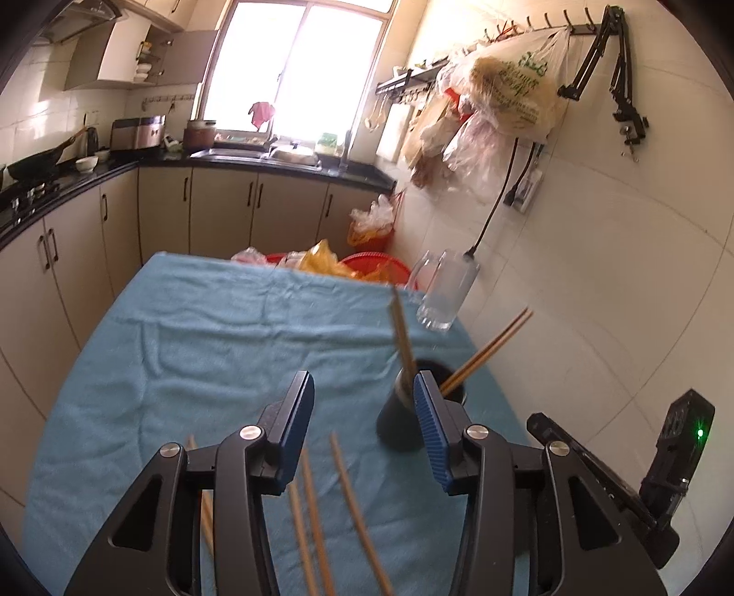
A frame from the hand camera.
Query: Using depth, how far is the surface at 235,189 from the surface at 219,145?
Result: 0.61 m.
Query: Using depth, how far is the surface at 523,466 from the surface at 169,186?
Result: 1.65 m.
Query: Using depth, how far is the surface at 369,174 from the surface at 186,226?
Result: 1.11 m.
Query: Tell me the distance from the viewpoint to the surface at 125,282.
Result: 1.16 m.
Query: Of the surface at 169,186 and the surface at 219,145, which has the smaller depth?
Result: The surface at 169,186.
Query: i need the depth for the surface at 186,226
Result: 1.28 m.
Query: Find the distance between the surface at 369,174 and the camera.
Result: 1.58 m.
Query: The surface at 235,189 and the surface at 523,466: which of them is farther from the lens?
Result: The surface at 235,189.
